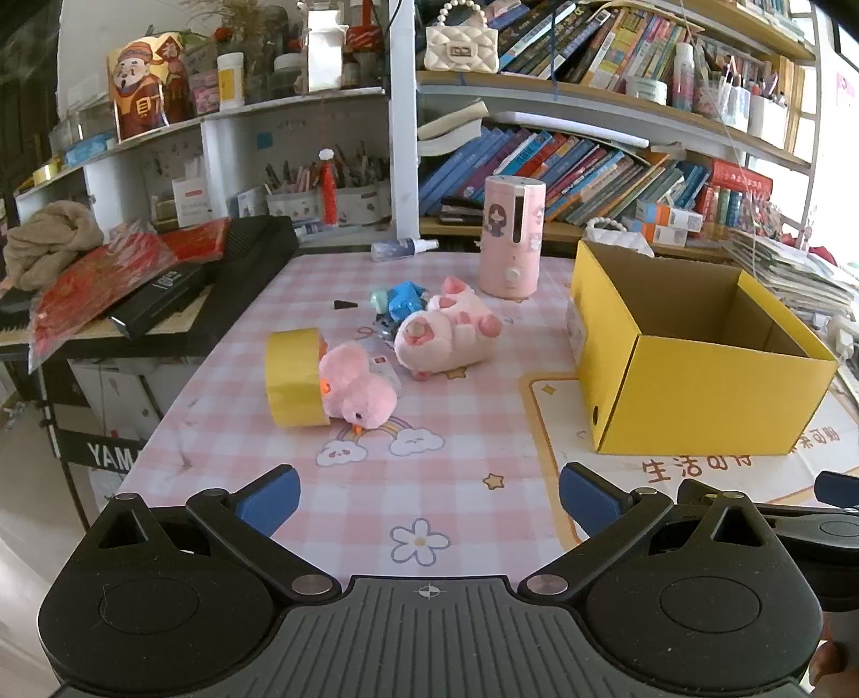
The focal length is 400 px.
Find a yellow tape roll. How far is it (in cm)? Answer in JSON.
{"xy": [292, 378], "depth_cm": 30.0}
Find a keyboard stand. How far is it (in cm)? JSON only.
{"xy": [109, 457], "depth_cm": 81.5}
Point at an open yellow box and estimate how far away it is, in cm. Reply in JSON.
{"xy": [698, 387], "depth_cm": 27.2}
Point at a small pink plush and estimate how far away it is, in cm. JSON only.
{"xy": [356, 389], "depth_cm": 32.7}
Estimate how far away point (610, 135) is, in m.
0.634
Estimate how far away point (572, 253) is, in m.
0.740
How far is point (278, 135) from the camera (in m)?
0.841
